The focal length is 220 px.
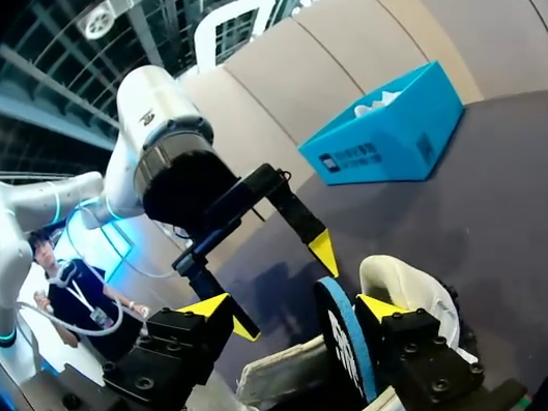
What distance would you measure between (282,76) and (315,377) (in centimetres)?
199.7

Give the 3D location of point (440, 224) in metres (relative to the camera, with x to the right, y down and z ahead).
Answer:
(0.207, 0.021, 0.214)

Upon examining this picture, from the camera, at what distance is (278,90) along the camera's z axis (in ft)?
5.647

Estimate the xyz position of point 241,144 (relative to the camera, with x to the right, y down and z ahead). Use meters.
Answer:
(-0.249, -0.466, 1.611)

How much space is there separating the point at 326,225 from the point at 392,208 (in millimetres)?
155

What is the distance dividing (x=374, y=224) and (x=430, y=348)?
298 mm

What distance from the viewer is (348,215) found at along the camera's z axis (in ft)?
1.345

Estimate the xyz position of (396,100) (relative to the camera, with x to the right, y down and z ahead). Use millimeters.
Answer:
(184, -167, 272)

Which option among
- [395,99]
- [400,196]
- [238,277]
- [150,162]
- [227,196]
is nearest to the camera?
[150,162]

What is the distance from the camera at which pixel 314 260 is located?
376 millimetres

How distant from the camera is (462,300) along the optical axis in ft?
0.412

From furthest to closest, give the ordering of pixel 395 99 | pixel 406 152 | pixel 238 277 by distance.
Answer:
pixel 238 277 > pixel 406 152 > pixel 395 99

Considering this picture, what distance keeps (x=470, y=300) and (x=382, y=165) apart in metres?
0.300

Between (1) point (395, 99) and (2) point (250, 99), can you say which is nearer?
(1) point (395, 99)

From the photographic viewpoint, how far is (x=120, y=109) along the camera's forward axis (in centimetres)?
21.9

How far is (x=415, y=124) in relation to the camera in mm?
286

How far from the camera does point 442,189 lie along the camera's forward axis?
0.250m

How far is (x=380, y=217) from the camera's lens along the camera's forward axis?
0.325 metres

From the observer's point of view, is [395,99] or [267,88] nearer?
[395,99]

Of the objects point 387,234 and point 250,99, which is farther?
point 250,99

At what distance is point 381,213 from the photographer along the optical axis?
332 millimetres

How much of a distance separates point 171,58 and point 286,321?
22.243 ft

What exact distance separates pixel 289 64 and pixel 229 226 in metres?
1.911
